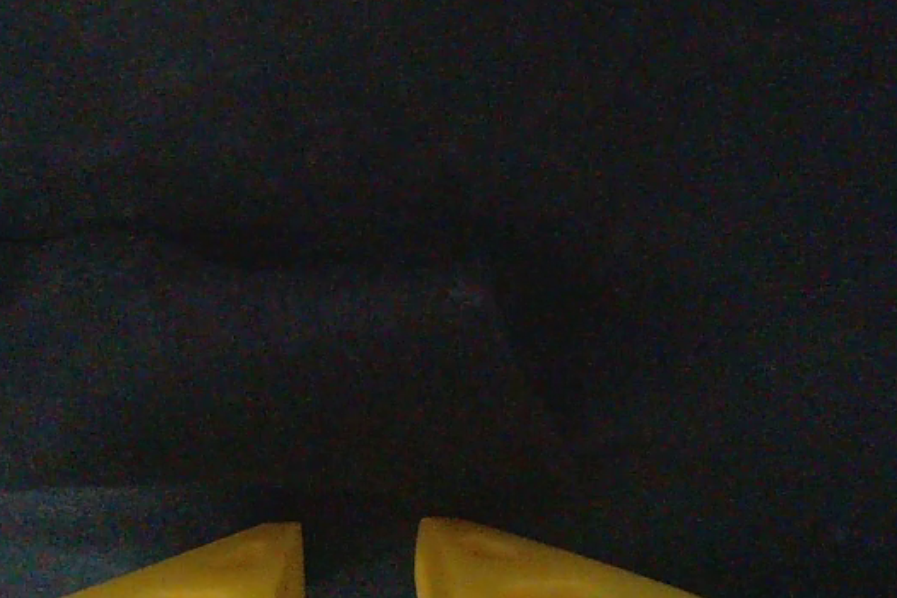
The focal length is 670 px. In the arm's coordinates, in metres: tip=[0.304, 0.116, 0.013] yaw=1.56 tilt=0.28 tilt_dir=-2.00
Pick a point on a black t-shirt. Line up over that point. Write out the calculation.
Black t-shirt: at (357, 145)
Spot straight below the gripper: (366, 550)
Error right in the picture: about 0.001 m
Error up in the picture: about 0.056 m
Picture right, in the arm's axes = (cos(yaw), sin(yaw)) = (cos(1.56), sin(1.56)) = (0.011, 1.000)
Picture up, in the arm's axes = (-sin(yaw), cos(yaw)) = (-1.000, 0.011)
Move = error right * picture right + error up * picture up = 0.001 * (0.011, 1.000) + 0.056 * (-1.000, 0.011) = (-0.056, 0.002) m
Target = tip + move = (0.304, 0.116) + (-0.056, 0.002) = (0.248, 0.118) m
Length of the move = sqrt((-0.056)^2 + 0.002^2) = 0.056 m
Lined up already (within 0.02 m)? 0.056 >= 0.02, so no
